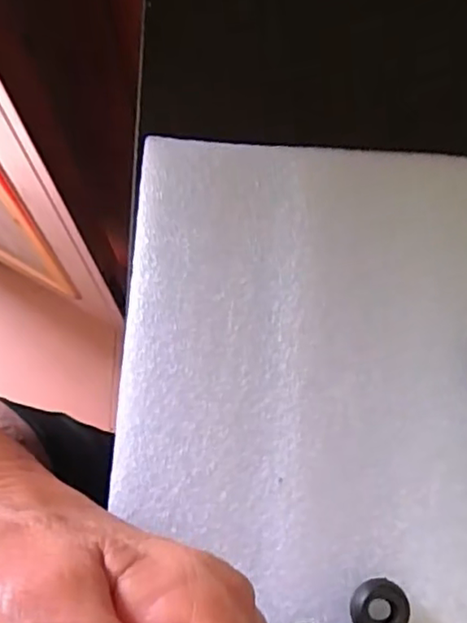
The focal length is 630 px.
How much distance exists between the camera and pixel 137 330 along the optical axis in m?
0.247

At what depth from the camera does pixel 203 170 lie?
0.299m

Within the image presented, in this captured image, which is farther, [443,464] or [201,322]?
[201,322]

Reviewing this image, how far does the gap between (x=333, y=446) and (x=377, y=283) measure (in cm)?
7.4

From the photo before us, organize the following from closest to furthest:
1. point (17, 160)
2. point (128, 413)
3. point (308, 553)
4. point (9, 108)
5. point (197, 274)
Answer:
point (308, 553) < point (128, 413) < point (197, 274) < point (9, 108) < point (17, 160)

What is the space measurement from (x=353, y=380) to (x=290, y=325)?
0.109ft

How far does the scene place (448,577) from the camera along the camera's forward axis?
0.676 feet

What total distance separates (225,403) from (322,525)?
5.7 centimetres

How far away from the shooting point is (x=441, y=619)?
0.198 meters

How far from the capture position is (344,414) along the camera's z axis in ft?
0.766

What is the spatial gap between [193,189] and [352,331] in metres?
0.099

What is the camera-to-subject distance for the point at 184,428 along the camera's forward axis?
22.8 cm

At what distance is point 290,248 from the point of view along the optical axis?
0.881ft

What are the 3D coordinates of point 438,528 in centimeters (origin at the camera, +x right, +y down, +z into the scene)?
(7.4, 7.8, 21.4)

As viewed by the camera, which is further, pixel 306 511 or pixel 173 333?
pixel 173 333

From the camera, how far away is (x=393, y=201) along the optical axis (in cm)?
27.7

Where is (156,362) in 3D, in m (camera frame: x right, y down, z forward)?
(-0.029, 0.020, 0.240)

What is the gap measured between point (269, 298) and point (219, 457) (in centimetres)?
6.9

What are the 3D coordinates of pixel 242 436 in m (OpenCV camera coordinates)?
(0.003, 0.046, 0.227)

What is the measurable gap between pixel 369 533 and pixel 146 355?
106mm

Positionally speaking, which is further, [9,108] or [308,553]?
[9,108]

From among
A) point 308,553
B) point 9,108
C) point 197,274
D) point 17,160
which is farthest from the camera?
point 17,160

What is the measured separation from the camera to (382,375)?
242mm
